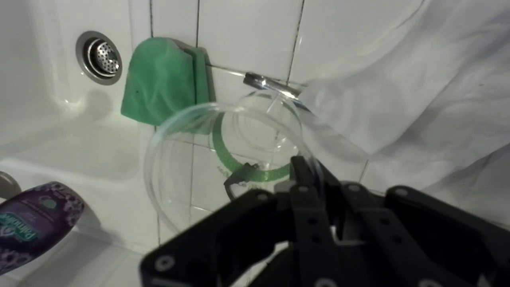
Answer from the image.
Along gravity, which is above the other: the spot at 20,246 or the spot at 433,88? The spot at 20,246.
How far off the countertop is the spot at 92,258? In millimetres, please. About 36 millimeters.
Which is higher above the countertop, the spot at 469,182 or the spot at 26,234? The spot at 26,234.
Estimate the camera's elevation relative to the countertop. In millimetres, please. About 324 millimeters.
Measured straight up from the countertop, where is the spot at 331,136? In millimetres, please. About 0 millimeters.
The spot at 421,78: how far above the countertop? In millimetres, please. About 18 millimeters.
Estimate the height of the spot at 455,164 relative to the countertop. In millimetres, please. About 25 millimeters.
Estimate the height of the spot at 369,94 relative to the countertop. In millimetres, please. About 16 millimeters.
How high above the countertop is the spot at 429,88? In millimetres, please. About 24 millimeters.
